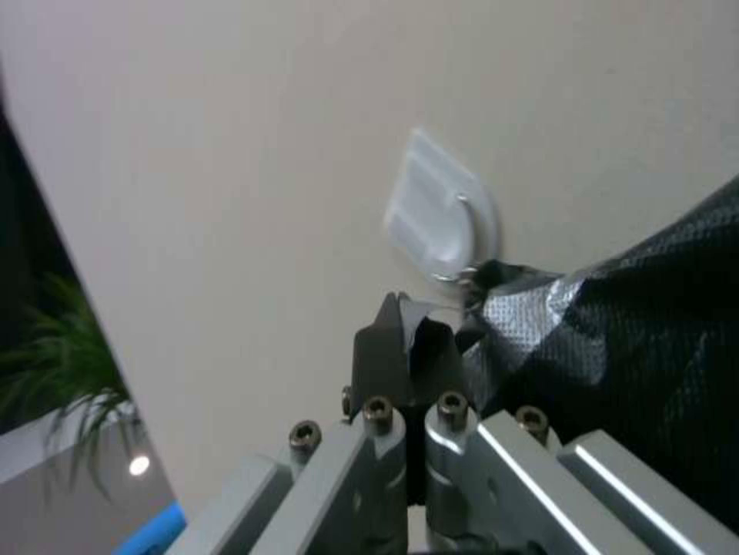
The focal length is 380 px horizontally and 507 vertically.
- camera range to the hook located at 438,209 (metres): 0.149
- the spot at 248,49 depth (metres): 0.229
- farthest of the spot at 340,214 and the spot at 404,313: spot at 340,214
- depth order the spot at 429,265 vs the spot at 349,206 - farther: spot at 349,206
- the spot at 411,31 range from camera (metres): 0.143
- the spot at 555,156 distance from lens (metres): 0.119
- range the spot at 411,31 to the hook located at 438,209 (metres): 0.052
